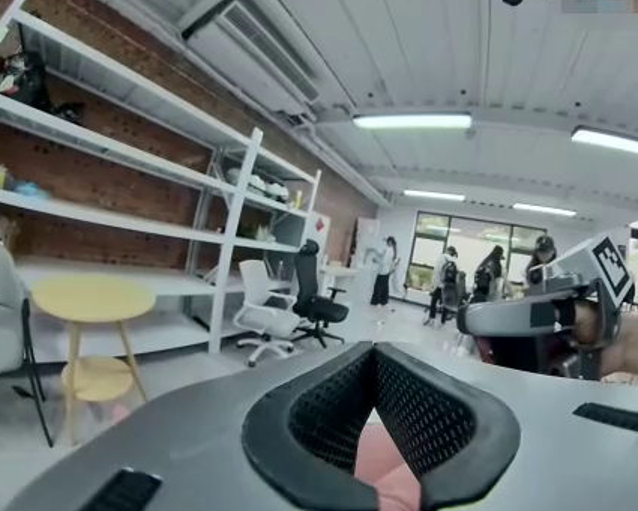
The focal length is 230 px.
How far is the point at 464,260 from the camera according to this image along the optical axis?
5004mm

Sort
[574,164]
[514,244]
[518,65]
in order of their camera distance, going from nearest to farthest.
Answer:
1. [518,65]
2. [574,164]
3. [514,244]

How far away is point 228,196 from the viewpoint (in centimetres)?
199.0

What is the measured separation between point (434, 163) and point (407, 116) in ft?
6.274

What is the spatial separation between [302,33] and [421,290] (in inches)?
226.15

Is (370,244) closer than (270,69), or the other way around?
(270,69)

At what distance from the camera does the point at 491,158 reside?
101.36 inches

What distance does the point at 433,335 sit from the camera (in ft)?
10.983

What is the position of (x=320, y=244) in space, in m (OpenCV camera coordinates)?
(0.018, -0.156, 3.200)

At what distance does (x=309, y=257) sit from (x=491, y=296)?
2.424 metres

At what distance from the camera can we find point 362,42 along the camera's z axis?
1.462 meters

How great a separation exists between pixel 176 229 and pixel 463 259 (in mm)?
5804

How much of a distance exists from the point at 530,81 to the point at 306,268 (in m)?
2.961

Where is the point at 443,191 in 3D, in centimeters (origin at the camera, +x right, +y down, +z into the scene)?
(255.5, -131.5, 411.5)

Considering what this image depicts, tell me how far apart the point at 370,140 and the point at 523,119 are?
7.423ft

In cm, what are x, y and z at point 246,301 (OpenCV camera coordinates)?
(-61.7, 39.2, 195.8)

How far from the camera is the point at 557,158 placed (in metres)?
1.861

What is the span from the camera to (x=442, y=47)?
1.219 meters

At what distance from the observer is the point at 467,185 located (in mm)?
3365

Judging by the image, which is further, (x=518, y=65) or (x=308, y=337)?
(x=308, y=337)

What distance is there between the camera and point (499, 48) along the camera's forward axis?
97.3 cm

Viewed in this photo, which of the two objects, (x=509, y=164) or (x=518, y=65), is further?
(x=509, y=164)

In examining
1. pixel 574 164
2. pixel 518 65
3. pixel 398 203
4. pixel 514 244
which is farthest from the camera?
pixel 398 203
